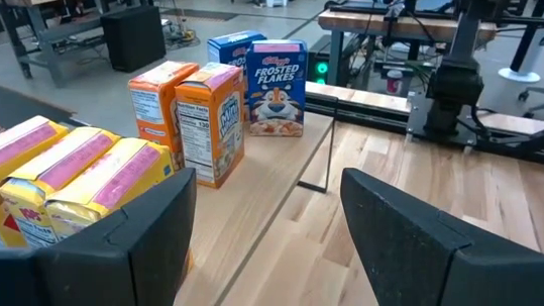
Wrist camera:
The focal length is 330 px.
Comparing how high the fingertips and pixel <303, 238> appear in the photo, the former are higher.
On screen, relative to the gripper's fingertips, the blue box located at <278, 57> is higher.
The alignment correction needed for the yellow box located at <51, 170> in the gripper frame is 0.129 metres to the left and 0.039 metres down.
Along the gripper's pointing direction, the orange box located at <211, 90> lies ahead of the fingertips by 0.202 metres.
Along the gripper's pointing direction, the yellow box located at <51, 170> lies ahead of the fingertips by 0.083 metres.
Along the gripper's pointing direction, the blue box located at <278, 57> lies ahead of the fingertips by 0.304 metres.
